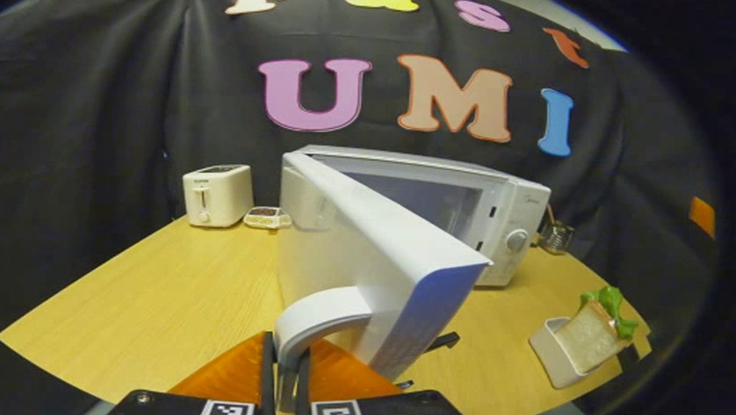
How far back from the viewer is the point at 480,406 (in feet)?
0.753

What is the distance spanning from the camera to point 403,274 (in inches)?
3.81

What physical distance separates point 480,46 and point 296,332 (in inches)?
38.09

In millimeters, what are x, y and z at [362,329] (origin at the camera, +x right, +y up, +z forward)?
(0, -60, 117)

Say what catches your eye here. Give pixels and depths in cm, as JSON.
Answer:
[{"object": "curved white door handle", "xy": [316, 318], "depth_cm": 11.0}, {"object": "wooden table", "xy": [158, 307], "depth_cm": 29.1}, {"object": "small dish", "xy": [266, 217], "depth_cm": 64.4}, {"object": "white microwave", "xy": [506, 212], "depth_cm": 42.6}, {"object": "white toaster", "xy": [218, 194], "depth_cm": 58.0}]

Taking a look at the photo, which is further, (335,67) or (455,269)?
(335,67)

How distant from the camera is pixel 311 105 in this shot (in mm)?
736

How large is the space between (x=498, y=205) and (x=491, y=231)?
49mm

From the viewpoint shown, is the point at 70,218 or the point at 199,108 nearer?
the point at 70,218

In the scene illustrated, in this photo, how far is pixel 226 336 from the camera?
0.278m

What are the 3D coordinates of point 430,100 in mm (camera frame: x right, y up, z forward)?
(193, 338, 758)

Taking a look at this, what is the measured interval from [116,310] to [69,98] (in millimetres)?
586

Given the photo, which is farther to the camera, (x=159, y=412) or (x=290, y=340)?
(x=290, y=340)

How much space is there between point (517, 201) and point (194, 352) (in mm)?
501

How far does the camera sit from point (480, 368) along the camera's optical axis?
0.297 metres

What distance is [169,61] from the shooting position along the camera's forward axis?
612 mm

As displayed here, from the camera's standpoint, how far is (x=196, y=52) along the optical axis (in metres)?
0.630

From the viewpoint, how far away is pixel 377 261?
0.113 metres
